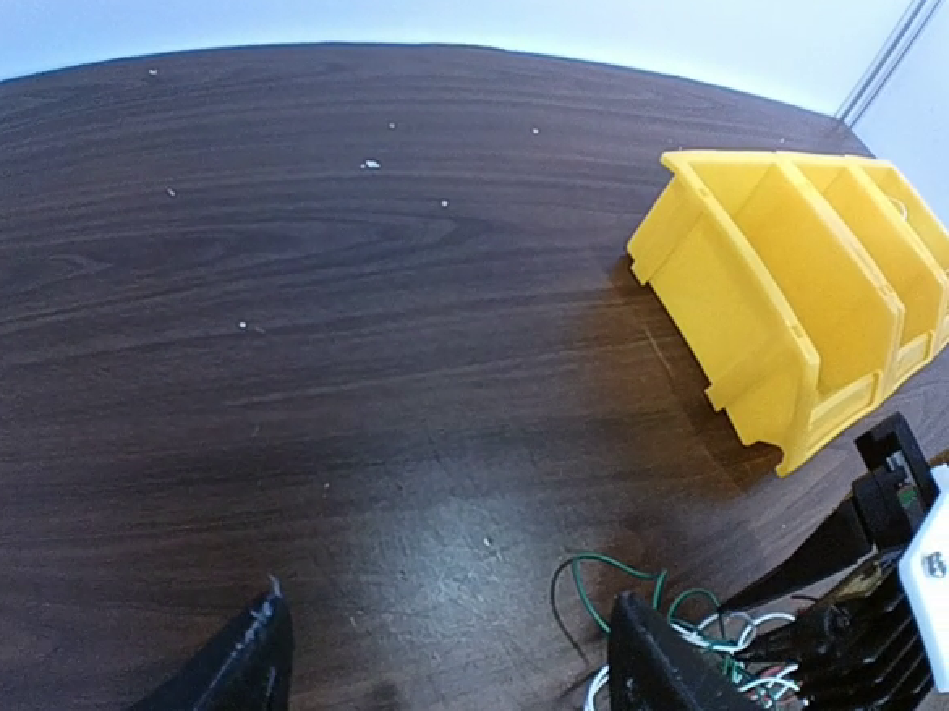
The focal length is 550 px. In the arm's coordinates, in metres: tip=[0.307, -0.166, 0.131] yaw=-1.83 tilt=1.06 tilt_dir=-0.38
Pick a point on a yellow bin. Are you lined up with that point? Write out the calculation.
Yellow bin: pixel (795, 268)
Going straight down, the gripper lands at: (387, 652)
Error right in the image: about 0.253 m
Error up in the image: about 0.213 m
Image right, in the arm's axes = (cos(yaw), sin(yaw)) = (cos(-1.83), sin(-1.83)) = (-0.256, -0.967)
Image up, in the arm's axes = (-sin(yaw), cos(yaw)) = (0.967, -0.256)
Move = error right * image right + error up * image up = 0.253 * (-0.256, -0.967) + 0.213 * (0.967, -0.256) = (0.141, -0.299) m
Target = tip + move = (0.307, -0.166) + (0.141, -0.299) = (0.448, -0.465) m
Distance to move = sqrt(0.141^2 + (-0.299)^2) = 0.331 m
Lined up (within 0.02 m)? 0.331 >= 0.02, so no
